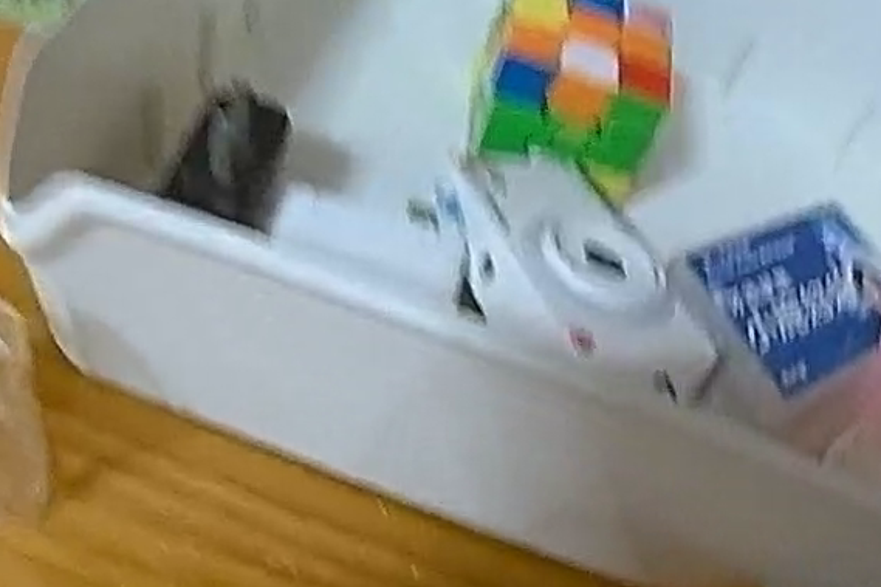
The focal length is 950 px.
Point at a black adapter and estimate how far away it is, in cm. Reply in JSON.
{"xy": [226, 154], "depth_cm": 24.4}
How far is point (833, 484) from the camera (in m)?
0.179
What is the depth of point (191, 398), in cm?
23.2
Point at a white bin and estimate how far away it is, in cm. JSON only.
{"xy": [370, 383], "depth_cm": 19.9}
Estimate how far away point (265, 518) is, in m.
0.235
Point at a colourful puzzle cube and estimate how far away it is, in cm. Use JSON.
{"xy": [575, 76], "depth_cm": 26.9}
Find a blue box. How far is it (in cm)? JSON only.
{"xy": [796, 301], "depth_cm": 27.4}
